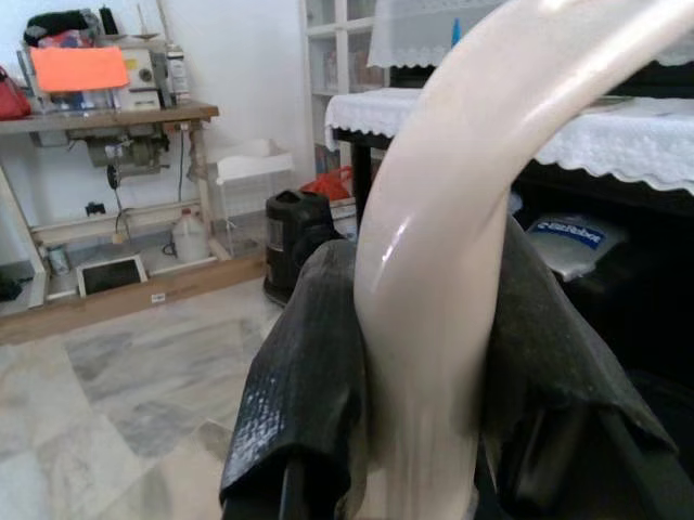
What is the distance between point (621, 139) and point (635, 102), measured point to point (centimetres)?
22.4 cm
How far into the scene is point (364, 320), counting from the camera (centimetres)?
6.2 cm
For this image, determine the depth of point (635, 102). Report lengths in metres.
0.977 m
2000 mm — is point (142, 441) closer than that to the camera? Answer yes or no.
yes
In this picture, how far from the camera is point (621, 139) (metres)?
0.831 m
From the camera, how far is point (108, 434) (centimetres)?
110.0 cm
